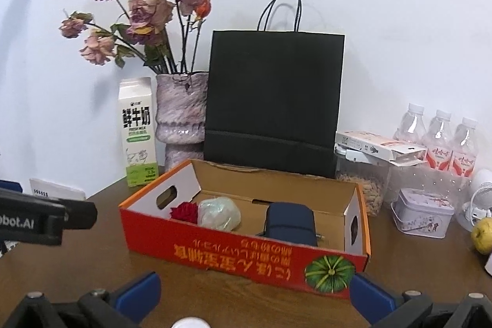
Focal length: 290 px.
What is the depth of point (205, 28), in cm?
57.7
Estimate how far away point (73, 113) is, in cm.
80.1
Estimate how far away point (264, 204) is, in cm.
55.8
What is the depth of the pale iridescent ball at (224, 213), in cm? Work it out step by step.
Real size ≈ 6.7 cm
Edge pixels: (197, 212), (240, 215)
Apparent size = √((240 - 197)² + (215 - 212)²) = 43 px
Depth = focal length × real size / apparent size = 290 × 6.7 / 43 = 45.2 cm
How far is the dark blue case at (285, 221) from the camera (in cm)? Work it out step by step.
Real size ≈ 7.2 cm
Edge pixels: (265, 218), (315, 227)
Apparent size = √((315 - 265)² + (227 - 218)²) = 51 px
Depth = focal length × real size / apparent size = 290 × 7.2 / 51 = 40.9 cm
